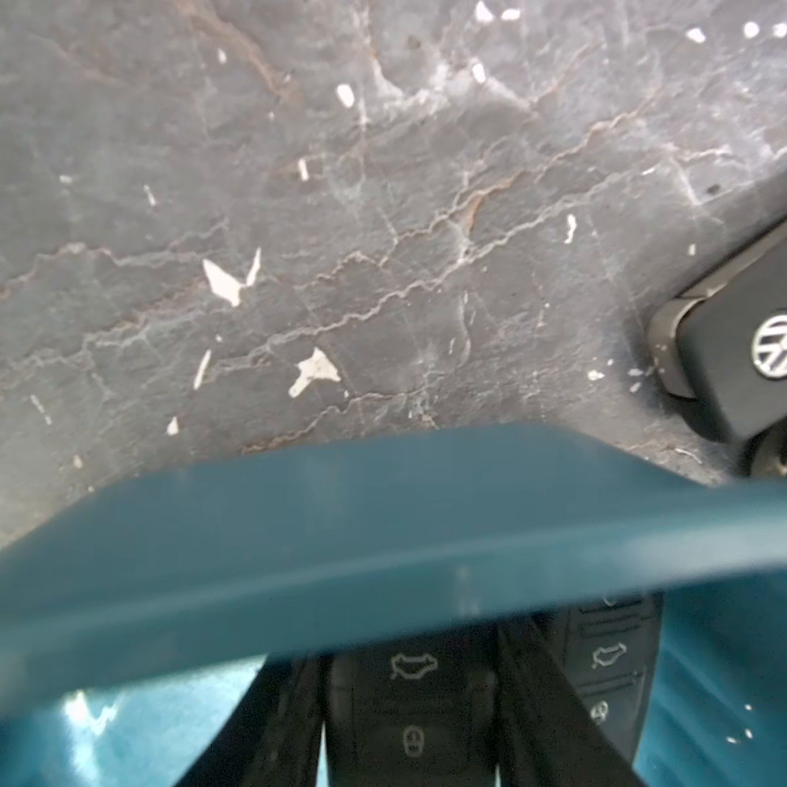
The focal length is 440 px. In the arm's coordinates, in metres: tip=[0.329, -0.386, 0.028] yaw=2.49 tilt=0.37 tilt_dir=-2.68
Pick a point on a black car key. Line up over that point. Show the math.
Black car key: at (414, 740)
Spot straight below the gripper: (408, 626)
Error right in the picture ≈ -0.003 m
Error up in the picture ≈ -0.002 m
Picture right, in the arm's axes = (cos(yaw), sin(yaw)) = (cos(2.49), sin(2.49)) = (-0.795, 0.606)
Picture up, in the arm's axes = (-sin(yaw), cos(yaw)) = (-0.606, -0.795)
Move = error right · picture right + error up · picture up = -0.003 · (-0.795, 0.606) + (-0.002) · (-0.606, -0.795) = (0.004, 0.000) m
Target = tip + move = (0.329, -0.386) + (0.004, 0.000) = (0.333, -0.386) m
Distance to move = √(0.004² + 0.000²) = 0.004 m
Already lined up (within 0.02 m)? 0.004 < 0.02, so yes
